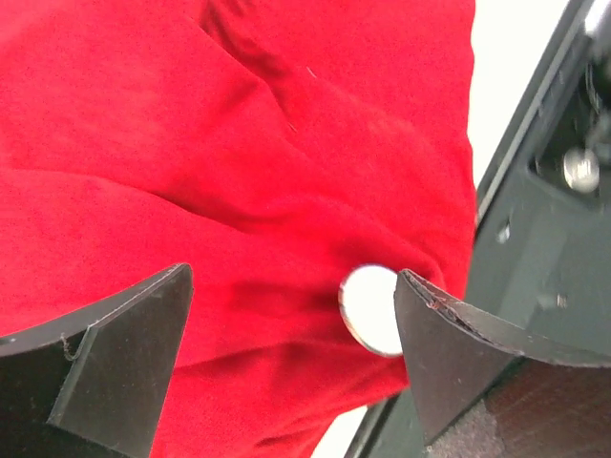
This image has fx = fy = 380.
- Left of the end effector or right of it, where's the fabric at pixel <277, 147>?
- left
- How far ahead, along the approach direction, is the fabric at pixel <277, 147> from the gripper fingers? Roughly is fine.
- 14 cm
